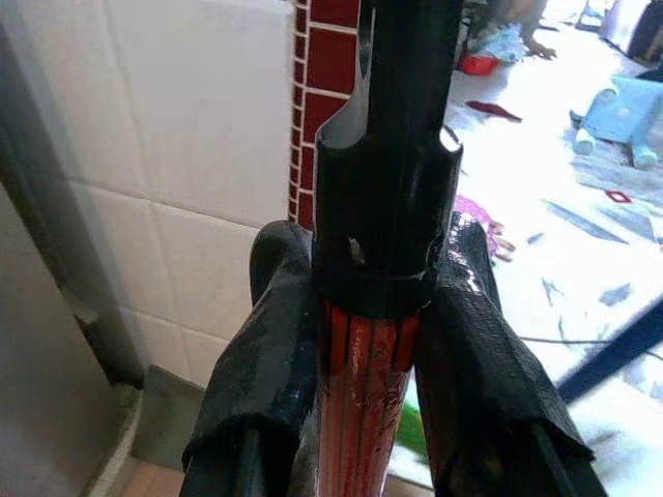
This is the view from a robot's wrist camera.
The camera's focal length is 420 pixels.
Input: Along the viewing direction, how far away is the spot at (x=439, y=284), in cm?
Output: ~7.7 centimetres
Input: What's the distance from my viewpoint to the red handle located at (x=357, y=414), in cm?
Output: ~9.5 centimetres
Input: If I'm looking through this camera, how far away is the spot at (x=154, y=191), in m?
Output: ~0.507 metres
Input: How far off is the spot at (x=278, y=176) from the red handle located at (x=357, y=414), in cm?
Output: ~36.5 centimetres
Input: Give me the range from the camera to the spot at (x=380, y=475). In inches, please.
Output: ~4.6 inches
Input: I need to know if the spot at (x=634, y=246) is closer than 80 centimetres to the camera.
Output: nope
